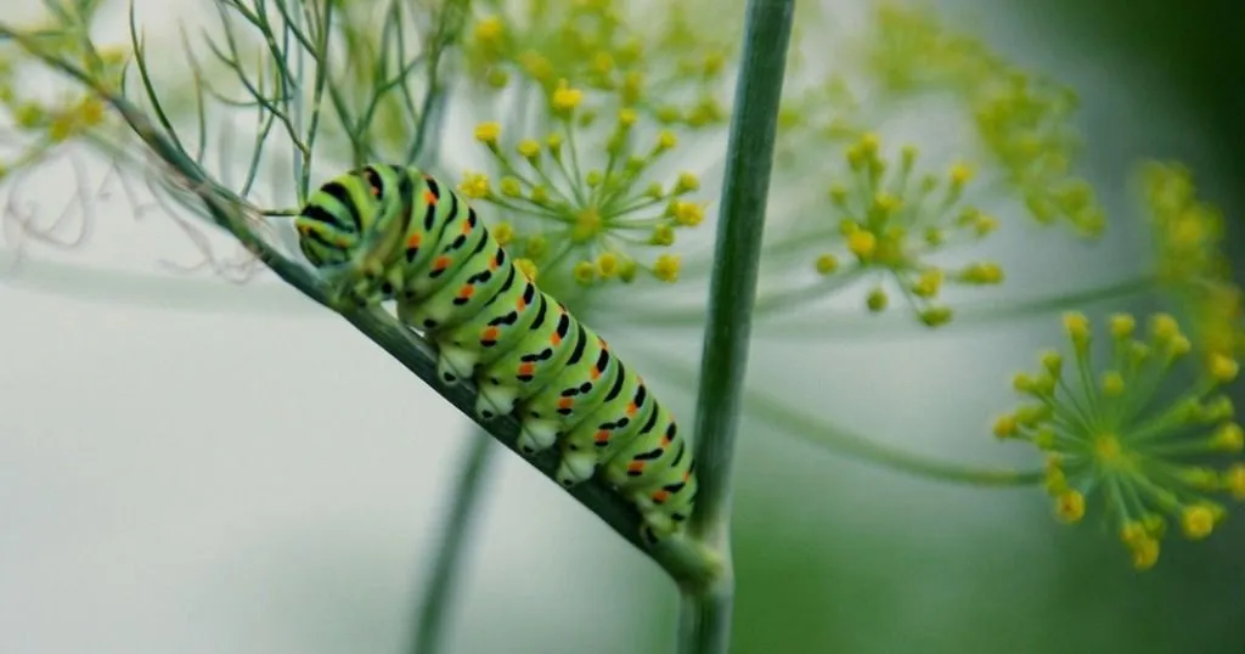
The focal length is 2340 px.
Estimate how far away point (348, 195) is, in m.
0.178
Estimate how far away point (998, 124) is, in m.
0.267
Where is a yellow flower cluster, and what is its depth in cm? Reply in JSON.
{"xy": [586, 199], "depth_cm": 21.0}
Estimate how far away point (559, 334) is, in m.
0.196
